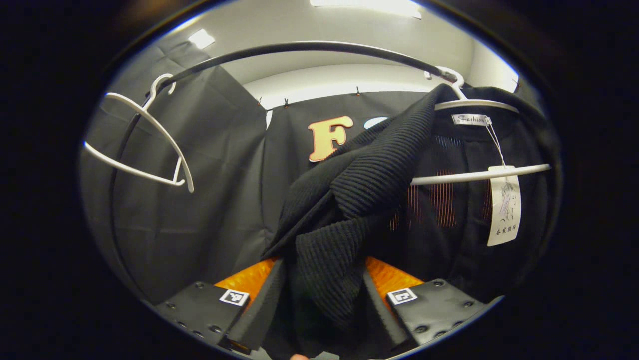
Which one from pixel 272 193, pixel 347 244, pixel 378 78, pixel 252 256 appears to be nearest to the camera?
pixel 347 244

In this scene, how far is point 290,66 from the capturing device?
150.8 centimetres

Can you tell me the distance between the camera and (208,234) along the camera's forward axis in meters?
0.564

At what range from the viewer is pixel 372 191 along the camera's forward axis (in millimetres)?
85

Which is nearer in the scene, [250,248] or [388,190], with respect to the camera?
[388,190]

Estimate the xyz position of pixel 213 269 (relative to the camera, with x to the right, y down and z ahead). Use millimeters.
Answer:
(-497, 472, 522)

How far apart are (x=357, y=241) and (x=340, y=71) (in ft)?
6.355

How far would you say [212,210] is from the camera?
62.0 centimetres

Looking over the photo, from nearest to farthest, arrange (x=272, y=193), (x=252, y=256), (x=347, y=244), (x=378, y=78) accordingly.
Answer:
(x=347, y=244) < (x=252, y=256) < (x=272, y=193) < (x=378, y=78)

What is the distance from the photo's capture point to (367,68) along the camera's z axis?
52.02 inches

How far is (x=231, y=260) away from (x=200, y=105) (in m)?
0.907

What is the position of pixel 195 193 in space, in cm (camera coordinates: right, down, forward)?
(-53.5, 5.6, 54.3)

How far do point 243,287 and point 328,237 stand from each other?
2.42 inches

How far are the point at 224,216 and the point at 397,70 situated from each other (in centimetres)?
220.1

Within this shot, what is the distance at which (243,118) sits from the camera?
0.884 meters

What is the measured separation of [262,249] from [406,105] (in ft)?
4.377

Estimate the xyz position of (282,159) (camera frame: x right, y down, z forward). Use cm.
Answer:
(-23.0, -15.9, 98.8)

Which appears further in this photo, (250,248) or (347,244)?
(250,248)

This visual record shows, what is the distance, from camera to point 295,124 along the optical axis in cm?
103.4

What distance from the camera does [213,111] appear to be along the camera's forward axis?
633 millimetres

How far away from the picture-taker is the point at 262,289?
6.5 cm

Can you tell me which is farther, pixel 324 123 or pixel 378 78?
pixel 378 78

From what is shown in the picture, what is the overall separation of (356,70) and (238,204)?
6.104ft
